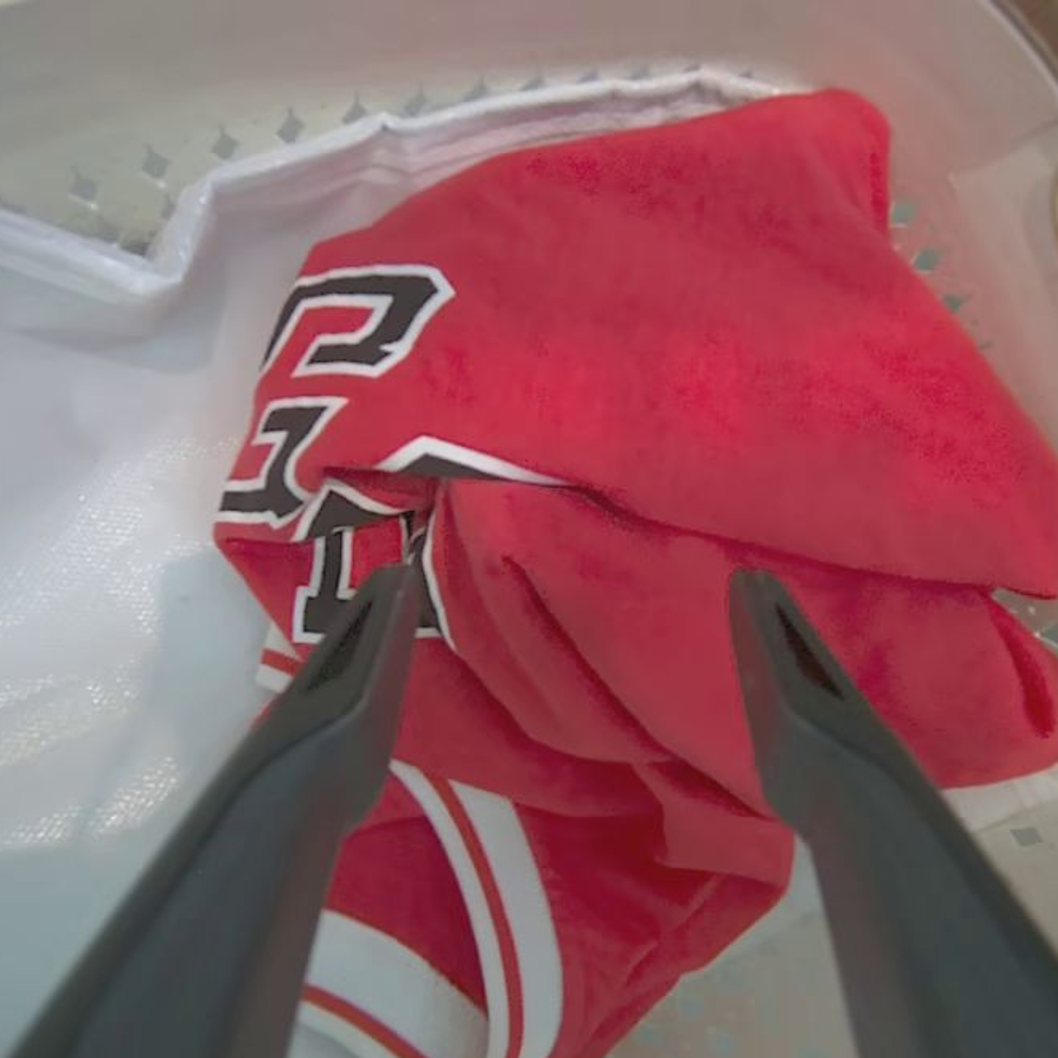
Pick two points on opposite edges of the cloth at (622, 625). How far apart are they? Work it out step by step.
Physical span ≈ 17.5 cm
Opposite edges: (404, 202), (768, 907)
Apparent span = √((768 - 404)² + (907 - 202)²) = 793 px
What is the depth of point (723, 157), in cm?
15.1
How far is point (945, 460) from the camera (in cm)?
15.9
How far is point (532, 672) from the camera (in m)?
0.143
